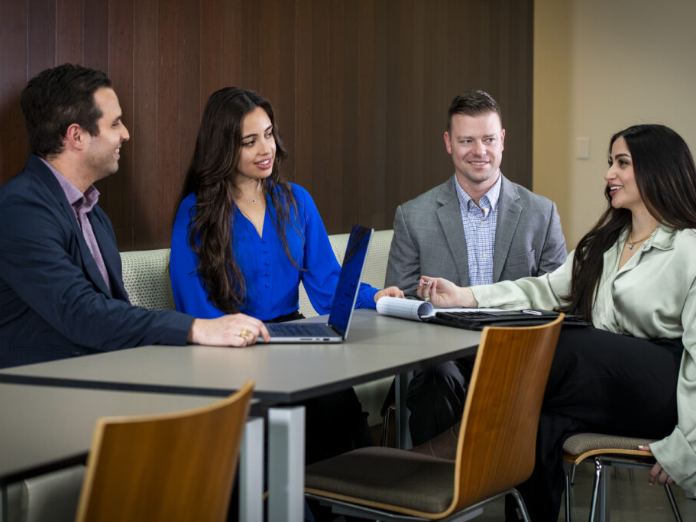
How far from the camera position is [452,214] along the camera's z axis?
3.45 meters

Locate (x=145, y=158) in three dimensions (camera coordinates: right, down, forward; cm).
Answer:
(-73, -37, 326)

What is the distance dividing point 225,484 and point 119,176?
200 cm

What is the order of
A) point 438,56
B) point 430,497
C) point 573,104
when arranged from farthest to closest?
point 573,104, point 438,56, point 430,497

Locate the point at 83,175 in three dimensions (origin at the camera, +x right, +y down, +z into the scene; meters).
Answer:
(-0.75, -0.24, 2.56)

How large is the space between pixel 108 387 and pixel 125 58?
1.71 metres

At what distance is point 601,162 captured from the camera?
6082mm

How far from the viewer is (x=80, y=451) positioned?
1.30m

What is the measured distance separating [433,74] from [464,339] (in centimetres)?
310

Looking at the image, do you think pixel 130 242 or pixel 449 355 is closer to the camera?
pixel 449 355

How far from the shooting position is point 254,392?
5.41ft

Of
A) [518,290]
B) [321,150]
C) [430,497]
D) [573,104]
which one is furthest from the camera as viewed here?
[573,104]

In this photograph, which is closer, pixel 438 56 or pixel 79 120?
pixel 79 120

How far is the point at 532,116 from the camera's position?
631 centimetres

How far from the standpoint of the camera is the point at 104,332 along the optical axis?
2.23m

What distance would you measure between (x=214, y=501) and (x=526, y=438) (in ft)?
3.12

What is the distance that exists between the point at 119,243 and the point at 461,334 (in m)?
1.40

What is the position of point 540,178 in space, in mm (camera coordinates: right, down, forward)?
(1356, -581, 6312)

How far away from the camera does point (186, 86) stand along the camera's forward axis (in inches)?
134

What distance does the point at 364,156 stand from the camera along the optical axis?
4535mm

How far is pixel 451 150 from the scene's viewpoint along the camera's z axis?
11.7 ft

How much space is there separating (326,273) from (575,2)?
3889 mm

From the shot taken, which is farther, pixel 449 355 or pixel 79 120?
pixel 79 120
